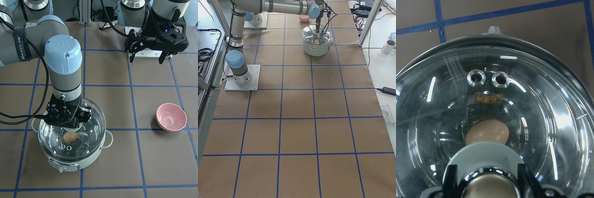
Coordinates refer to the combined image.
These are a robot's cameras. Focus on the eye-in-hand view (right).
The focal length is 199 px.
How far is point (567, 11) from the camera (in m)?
0.320
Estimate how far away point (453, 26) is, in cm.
32.3
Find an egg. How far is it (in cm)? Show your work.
Location: (486, 132)
Endpoints: (467, 132), (508, 131)
Apparent size = √((508 − 467)² + (132 − 131)²) = 41 px
Real size ≈ 5.5 cm
Distance from the camera = focal length × real size / apparent size = 199 × 5.5 / 41 = 26.7 cm
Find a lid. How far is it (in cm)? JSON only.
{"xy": [419, 127], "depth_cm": 23.2}
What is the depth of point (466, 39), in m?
0.185
